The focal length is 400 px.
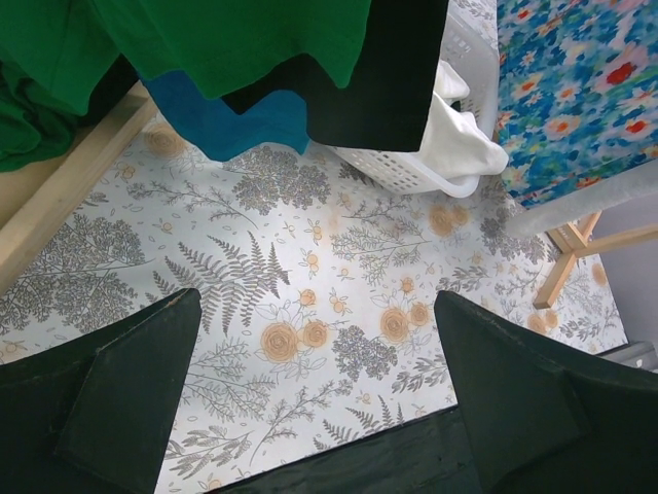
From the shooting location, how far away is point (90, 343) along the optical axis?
0.303 ft

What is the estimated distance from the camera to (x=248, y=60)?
198mm

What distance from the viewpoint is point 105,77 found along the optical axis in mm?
323

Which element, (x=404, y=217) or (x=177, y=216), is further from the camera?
(x=404, y=217)

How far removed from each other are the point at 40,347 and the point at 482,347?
1.142ft

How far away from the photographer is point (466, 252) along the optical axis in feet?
1.871

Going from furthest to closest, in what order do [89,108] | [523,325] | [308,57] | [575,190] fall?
[523,325], [575,190], [89,108], [308,57]

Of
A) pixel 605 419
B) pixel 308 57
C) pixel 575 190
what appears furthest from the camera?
pixel 575 190

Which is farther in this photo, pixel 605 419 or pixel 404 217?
pixel 404 217

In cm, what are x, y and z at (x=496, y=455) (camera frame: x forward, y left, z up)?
(9.9, -4.4, -5.1)

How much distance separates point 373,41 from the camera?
0.184 meters

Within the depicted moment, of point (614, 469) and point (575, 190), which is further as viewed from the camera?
point (575, 190)

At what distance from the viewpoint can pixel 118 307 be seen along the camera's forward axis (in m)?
0.354

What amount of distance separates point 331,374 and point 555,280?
1.350 feet

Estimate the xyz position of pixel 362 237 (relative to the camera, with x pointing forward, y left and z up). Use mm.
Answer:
(495, -51, 17)

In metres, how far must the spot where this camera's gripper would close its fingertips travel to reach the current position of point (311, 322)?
0.291

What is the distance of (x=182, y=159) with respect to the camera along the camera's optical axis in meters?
0.417

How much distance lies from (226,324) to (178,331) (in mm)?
272

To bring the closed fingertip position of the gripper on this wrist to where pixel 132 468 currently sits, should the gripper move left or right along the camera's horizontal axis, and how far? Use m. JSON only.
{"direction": "left", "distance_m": 0.045}

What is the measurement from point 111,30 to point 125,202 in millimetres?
205

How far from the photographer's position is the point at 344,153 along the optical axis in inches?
18.95

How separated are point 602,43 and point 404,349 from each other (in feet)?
1.292

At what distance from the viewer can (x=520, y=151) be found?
0.444m

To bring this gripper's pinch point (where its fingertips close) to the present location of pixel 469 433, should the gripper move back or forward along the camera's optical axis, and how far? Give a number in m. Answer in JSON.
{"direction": "back", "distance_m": 0.032}

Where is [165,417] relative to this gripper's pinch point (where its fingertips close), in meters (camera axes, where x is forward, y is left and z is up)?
(-0.031, 0.045, -0.031)

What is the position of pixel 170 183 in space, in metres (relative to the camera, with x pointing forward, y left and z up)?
(0.405, 0.152, 0.067)

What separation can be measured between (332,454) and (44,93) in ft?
1.340
